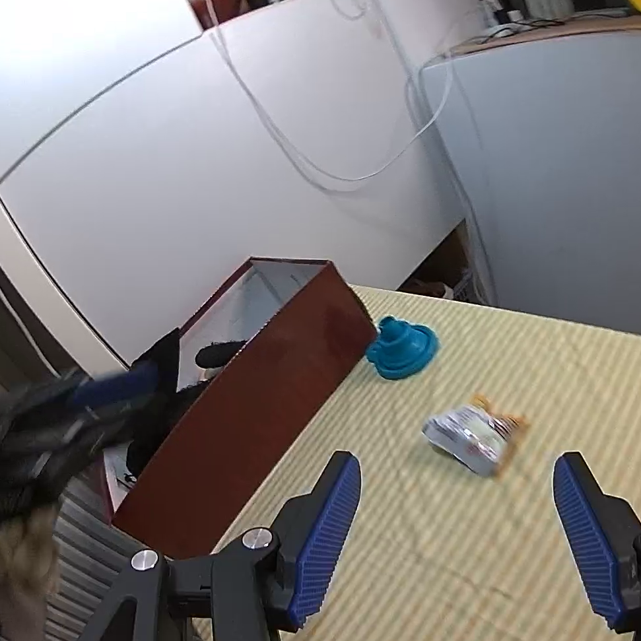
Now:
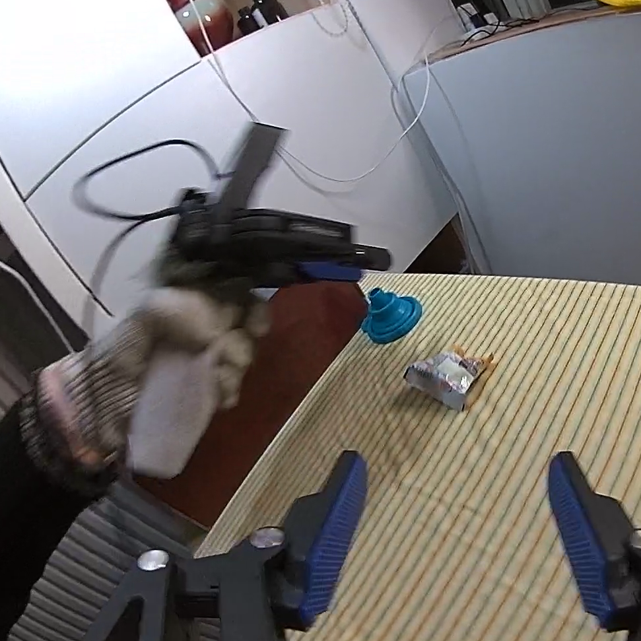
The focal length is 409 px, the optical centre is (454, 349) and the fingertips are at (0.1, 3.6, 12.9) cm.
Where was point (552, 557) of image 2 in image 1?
out of view
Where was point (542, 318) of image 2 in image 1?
[579, 374]
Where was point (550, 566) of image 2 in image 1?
out of view
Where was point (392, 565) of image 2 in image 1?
out of view
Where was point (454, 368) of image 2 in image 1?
[483, 429]
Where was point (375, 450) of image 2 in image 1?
[388, 512]
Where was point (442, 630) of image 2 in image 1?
out of view
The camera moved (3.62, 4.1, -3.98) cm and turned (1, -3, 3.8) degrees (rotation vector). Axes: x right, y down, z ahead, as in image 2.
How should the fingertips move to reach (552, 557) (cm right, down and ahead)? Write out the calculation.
In image 1: out of view, so can't triangulate
Estimated depth ~ 19.3 cm
Right of the camera ~ 5.2 cm
Down from the camera ~ 11.1 cm
Offset = (right, down, depth) - fingertips = (5.2, 11.1, 19.3) - (0.1, 3.6, 12.9) = (5.1, 7.5, 6.4) cm
Between the fingers? no
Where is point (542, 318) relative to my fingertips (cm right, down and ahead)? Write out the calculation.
In image 1: (579, 374)
Lens distortion: small
Without the rotation = (579, 374) rotated by (-1, 3, -3.8) degrees = (605, 372)
Disparity in x = 605 - 542 = 63 px
Pixels from centre = 605 - 454 = 151 px
Depth = (focal length * move right - pixels from centre * move ahead) / disparity = (409 * 3.62 - 151 * (-3.98)) / 63 = (1480.58 - (-600.98)) / 63 = 2081.56 / 63 = 33.0 cm
Right of the camera = (x - centre x) * depth / focal length = (542 - 454) * 33.0 / 409 = 7.1 cm
Down from the camera = (y - centre y) * depth / focal length = (318 - 349) * 33.0 / 409 = -2.5 cm
Offset = (right, down, depth) - fingertips = (7.1, -2.5, 33.0) - (0.1, 3.6, 12.9) = (7.0, -6.1, 20.1) cm
Between the fingers? no
